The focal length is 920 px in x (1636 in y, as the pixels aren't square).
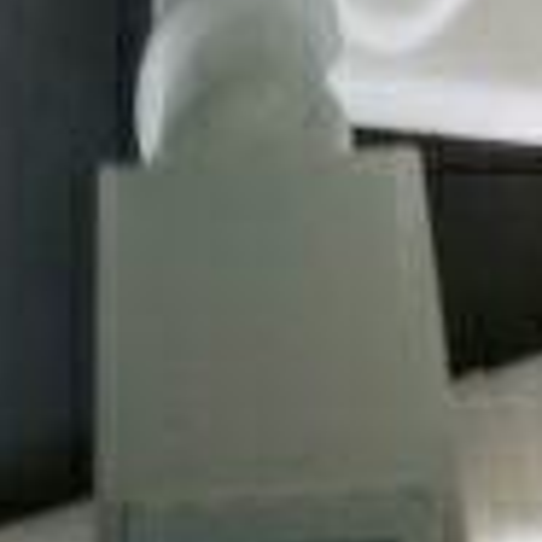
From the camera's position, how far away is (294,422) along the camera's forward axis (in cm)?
7.6

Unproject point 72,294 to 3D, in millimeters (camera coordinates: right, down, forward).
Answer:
(-46, 3, 214)

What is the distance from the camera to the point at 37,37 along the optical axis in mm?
189

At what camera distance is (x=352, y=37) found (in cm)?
15.9

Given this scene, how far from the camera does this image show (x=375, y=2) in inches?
6.23

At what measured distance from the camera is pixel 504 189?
0.695 ft

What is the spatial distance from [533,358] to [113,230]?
0.558ft

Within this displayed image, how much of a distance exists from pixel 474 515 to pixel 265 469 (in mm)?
149

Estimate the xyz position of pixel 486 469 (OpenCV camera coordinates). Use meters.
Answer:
(0.050, 0.026, 0.219)

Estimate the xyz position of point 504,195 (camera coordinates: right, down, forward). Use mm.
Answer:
(53, -10, 213)

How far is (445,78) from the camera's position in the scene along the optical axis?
16.5cm

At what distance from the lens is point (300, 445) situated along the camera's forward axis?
2.96 inches

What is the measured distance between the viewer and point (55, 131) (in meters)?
0.197

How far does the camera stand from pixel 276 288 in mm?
79
